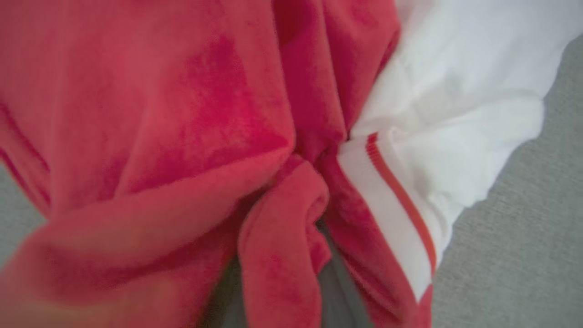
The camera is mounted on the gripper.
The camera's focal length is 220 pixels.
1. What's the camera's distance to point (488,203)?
Roughly 9.4cm.
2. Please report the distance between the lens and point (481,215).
Roughly 9.3cm.
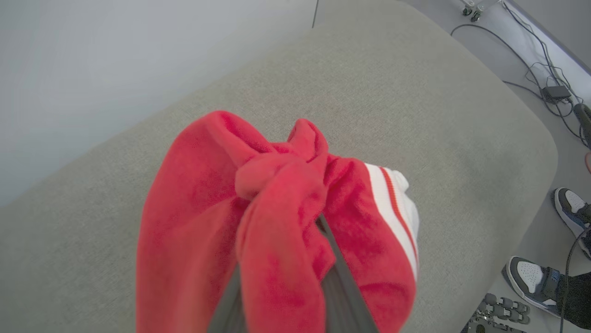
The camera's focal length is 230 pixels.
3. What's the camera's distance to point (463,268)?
Roughly 30.4cm.
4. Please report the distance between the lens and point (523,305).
Roughly 47.0cm.
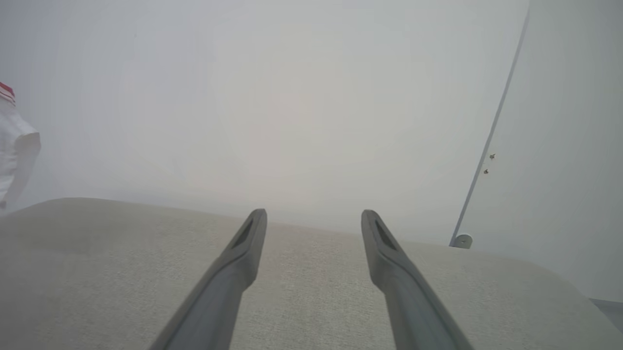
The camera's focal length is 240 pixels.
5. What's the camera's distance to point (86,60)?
Roughly 55.3cm.
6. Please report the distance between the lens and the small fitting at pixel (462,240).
Roughly 63.2cm.
